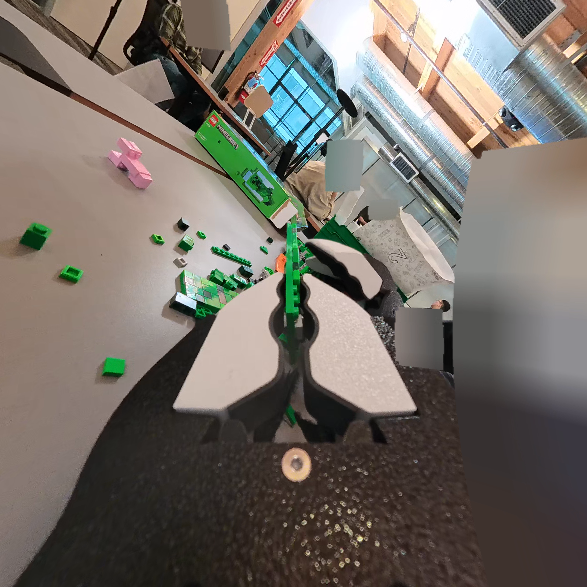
Point (410, 61) is at a depth of four hundred twenty-nine centimetres.
Looking at point (260, 89) and point (462, 79), the one further back is point (462, 79).
The photo places point (234, 247) at a depth of thirty-four centimetres.
Along the camera's viewing axis, point (18, 466) is eight centimetres out.
Along the camera's viewing axis, point (518, 7) is one hundred seventy-nine centimetres out.
